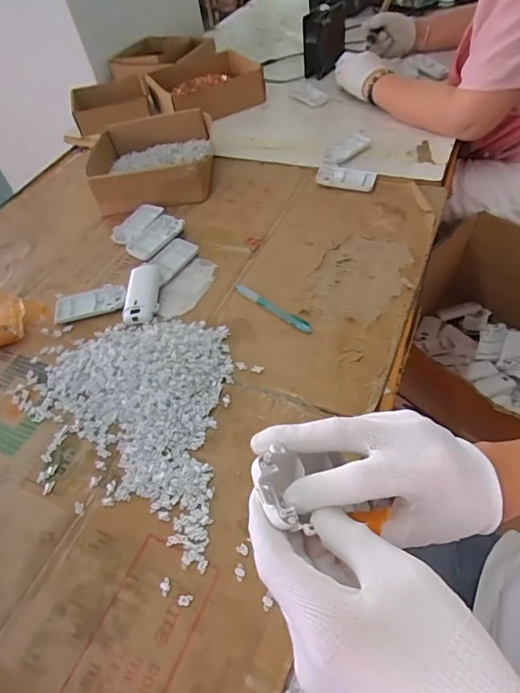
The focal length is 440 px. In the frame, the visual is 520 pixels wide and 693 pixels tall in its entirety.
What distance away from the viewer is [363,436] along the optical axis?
0.260m

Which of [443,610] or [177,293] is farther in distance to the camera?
[177,293]

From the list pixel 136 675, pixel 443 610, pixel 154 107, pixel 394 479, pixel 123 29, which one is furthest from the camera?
pixel 123 29

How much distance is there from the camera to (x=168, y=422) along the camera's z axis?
1.509ft

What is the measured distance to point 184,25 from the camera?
1200 mm

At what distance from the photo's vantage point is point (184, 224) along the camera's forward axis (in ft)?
2.203

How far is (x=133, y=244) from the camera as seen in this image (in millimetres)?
643

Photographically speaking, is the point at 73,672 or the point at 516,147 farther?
the point at 516,147

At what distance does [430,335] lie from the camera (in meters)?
0.895

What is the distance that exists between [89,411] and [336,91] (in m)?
0.769

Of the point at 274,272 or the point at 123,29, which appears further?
the point at 123,29

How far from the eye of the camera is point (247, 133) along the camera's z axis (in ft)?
2.660

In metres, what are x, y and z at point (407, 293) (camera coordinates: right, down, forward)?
(0.188, -0.067, 0.556)

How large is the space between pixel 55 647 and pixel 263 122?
84.2 cm

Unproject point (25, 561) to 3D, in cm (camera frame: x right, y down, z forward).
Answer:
(-21.6, 19.8, 40.2)

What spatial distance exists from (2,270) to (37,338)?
183mm

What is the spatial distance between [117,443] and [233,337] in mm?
181

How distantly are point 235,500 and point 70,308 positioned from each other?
0.349 m

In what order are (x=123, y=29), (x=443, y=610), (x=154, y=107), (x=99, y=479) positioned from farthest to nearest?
(x=123, y=29) > (x=154, y=107) > (x=99, y=479) > (x=443, y=610)

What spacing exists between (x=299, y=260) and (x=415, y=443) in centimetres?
39.9

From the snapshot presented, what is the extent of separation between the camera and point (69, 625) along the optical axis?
36.7 cm

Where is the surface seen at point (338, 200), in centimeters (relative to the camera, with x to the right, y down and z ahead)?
(12.4, -23.1, 68.9)

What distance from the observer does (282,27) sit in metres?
1.127
